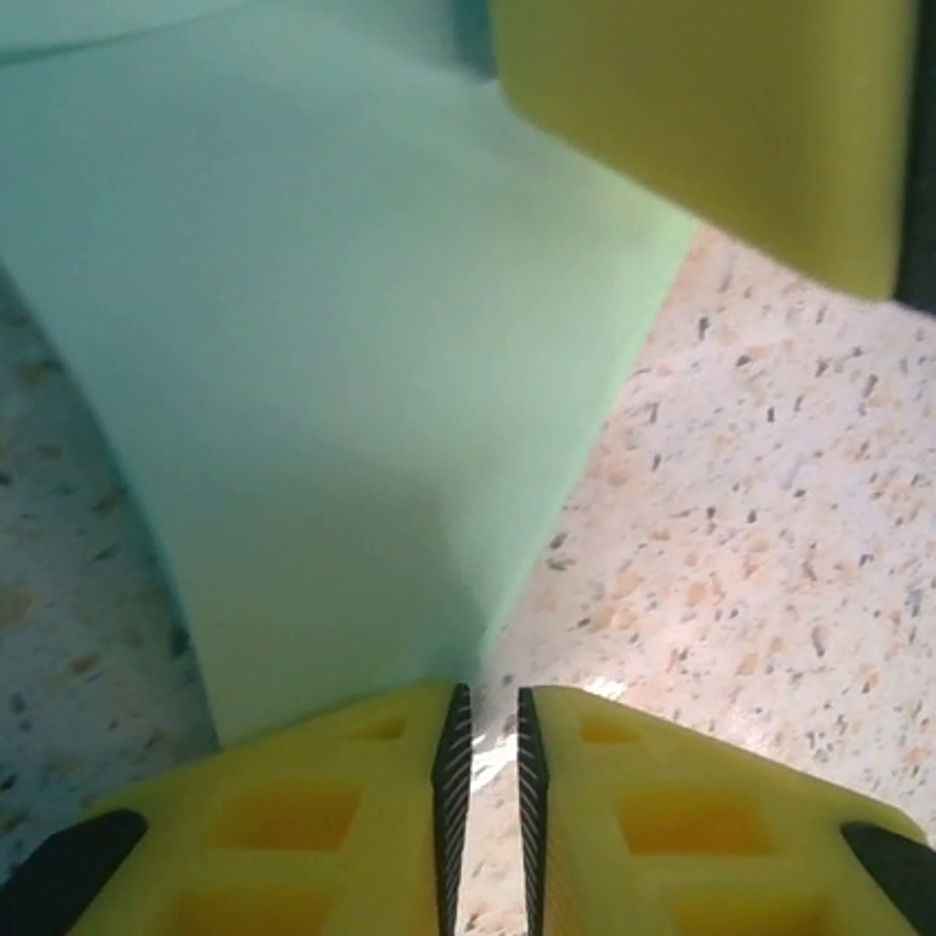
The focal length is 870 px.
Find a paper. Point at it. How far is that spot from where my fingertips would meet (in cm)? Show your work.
Where the fingertips would meet: pixel (490, 724), depth ≈ 9.3 cm
Paper: pixel (349, 309), depth ≈ 7.7 cm
Forward = object depth - fingertip depth = 7.7 - 9.3 = -1.6 cm
Right of the fingertips ≈ -1.3 cm
Down from the fingertips ≈ -4.3 cm
Distance = √(forward² + right² + down²) = √((-1.6)² + (-1.3)² + (-4.3)²) = 4.8 cm
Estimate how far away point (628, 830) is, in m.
0.07
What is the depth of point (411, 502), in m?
0.09
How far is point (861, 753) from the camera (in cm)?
14.9
